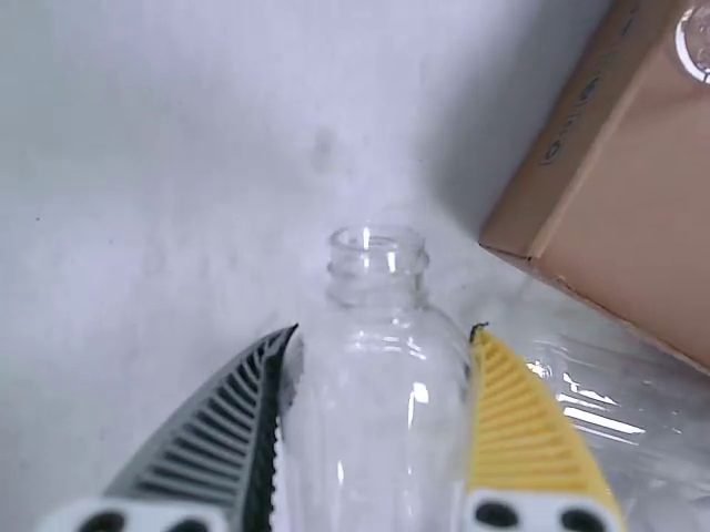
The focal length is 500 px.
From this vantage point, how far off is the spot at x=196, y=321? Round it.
21 cm

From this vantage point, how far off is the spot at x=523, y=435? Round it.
9 cm

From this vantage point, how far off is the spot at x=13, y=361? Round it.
20 cm

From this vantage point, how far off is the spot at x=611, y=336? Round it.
22 cm

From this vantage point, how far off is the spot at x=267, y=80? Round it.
20 cm

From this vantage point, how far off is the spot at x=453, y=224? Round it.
21 cm

